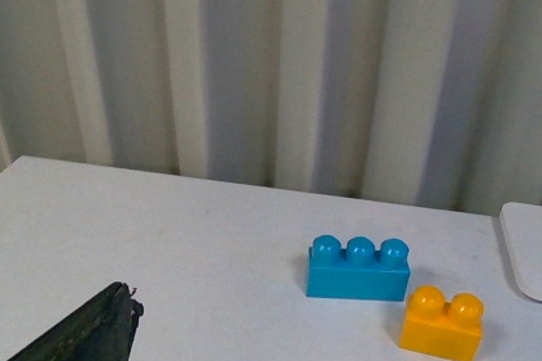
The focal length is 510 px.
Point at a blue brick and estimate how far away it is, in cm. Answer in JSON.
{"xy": [353, 272], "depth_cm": 49.0}
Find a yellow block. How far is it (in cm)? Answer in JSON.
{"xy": [439, 328], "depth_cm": 43.4}
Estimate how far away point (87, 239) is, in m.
0.574
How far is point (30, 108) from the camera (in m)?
0.770
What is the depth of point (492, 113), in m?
0.662
